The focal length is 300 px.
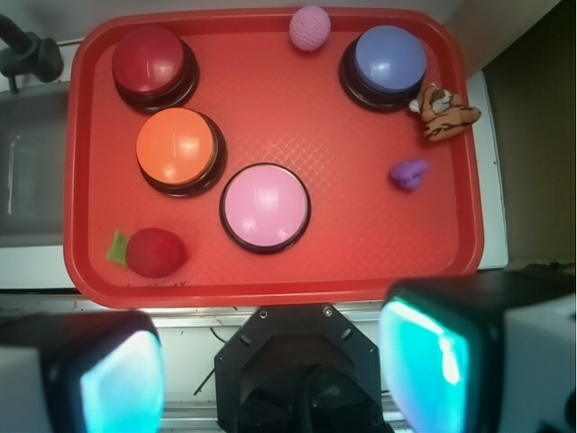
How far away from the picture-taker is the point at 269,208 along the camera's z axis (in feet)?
0.844

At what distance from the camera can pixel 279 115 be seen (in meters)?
0.297

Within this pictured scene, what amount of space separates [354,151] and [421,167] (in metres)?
0.064

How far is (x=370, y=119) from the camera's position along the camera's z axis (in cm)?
29.9

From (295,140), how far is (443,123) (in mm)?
142

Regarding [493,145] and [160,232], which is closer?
[160,232]

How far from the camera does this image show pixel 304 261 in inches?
11.24

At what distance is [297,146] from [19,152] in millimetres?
294

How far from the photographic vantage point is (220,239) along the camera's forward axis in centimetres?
28.6

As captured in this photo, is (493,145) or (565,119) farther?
(493,145)

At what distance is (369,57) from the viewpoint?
0.272 meters

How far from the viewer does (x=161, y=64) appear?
0.270 metres

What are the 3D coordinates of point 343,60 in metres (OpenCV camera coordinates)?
(0.069, -0.160, 0.292)

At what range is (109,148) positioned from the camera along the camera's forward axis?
11.49 inches

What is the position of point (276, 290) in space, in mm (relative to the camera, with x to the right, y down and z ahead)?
(2, 64, 272)

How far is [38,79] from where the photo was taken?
30.1cm

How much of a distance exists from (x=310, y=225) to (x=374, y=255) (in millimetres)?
69

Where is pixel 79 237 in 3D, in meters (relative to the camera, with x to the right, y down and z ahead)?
(-0.186, 0.016, 0.277)

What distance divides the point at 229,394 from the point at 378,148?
0.874ft

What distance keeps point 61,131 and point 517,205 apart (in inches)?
18.85
